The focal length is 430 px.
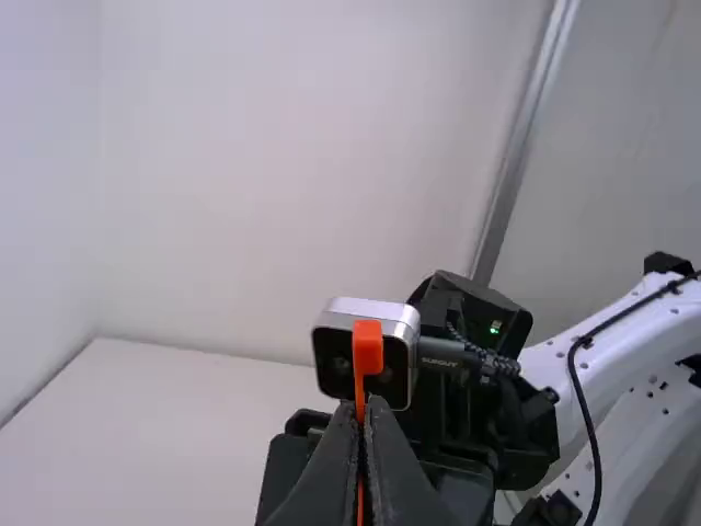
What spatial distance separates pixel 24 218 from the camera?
63.9cm

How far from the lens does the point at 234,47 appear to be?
2.552ft

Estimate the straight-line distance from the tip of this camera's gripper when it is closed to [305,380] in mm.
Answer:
864

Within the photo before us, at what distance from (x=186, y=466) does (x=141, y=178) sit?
1.770 ft

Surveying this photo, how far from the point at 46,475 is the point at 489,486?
25.79 inches

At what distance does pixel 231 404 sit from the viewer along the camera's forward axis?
0.796 metres

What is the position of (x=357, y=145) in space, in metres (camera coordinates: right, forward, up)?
(-0.005, 0.852, 0.243)

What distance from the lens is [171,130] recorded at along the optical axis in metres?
0.813

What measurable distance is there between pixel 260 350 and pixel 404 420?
2.611 ft

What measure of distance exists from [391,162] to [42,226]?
62.4 cm

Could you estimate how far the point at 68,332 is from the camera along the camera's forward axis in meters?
0.807

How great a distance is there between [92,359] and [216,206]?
387mm

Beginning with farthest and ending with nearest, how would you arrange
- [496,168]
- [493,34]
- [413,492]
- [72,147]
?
[496,168], [493,34], [72,147], [413,492]

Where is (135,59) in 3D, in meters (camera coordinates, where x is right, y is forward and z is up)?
(-0.409, 0.770, 0.377)

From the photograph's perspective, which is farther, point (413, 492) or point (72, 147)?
point (72, 147)

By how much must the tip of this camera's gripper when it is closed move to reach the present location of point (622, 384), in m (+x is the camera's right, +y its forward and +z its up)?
(0.210, 0.245, -0.059)

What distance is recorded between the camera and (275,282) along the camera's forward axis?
0.923 meters

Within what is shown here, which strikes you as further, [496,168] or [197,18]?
[496,168]

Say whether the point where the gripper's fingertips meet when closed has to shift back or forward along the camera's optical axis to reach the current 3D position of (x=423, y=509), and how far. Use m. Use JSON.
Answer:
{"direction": "back", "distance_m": 0.040}

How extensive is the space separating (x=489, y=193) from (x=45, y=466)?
0.892 m

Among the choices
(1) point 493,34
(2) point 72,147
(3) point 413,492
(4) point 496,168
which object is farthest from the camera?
(4) point 496,168

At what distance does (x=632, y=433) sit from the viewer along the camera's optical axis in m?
0.411

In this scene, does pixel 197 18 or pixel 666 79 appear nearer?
pixel 197 18

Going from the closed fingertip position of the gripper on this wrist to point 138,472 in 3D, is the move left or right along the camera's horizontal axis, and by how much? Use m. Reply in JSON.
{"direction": "left", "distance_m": 0.319}

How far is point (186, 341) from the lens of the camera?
0.947 metres

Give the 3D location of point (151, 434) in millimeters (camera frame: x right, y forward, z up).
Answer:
(-336, 683, -270)

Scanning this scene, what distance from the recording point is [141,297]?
90.8cm
